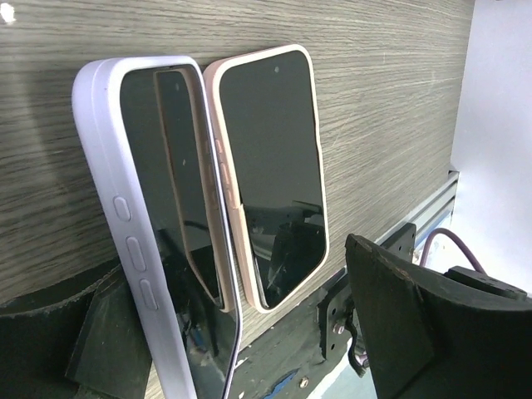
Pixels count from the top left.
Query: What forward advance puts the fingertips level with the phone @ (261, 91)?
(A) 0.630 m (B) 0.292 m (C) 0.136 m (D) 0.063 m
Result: (D)
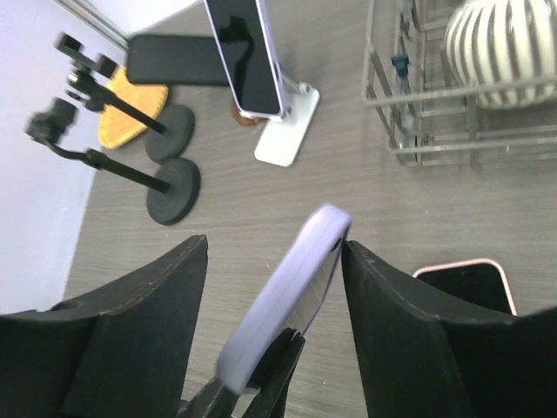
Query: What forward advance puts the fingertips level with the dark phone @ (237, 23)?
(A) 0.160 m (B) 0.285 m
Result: (B)
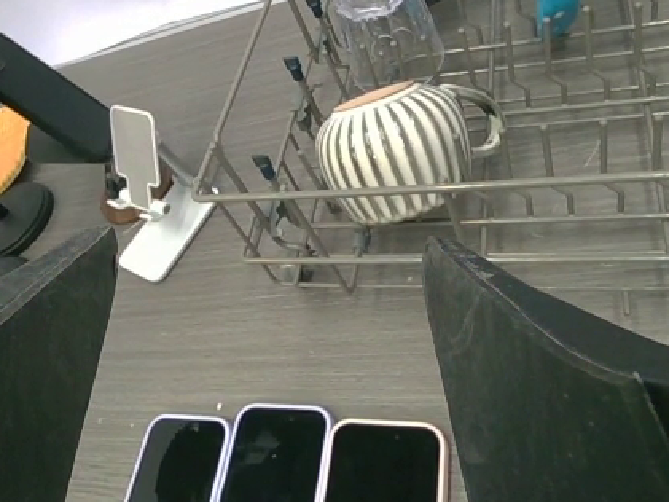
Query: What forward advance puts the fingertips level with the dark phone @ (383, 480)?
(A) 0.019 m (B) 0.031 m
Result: (A)
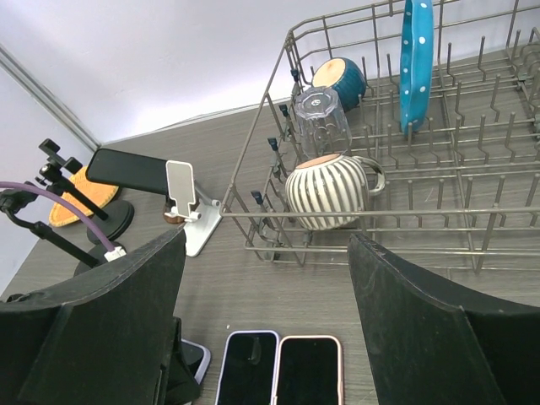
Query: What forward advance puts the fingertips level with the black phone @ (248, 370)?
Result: 0.016 m
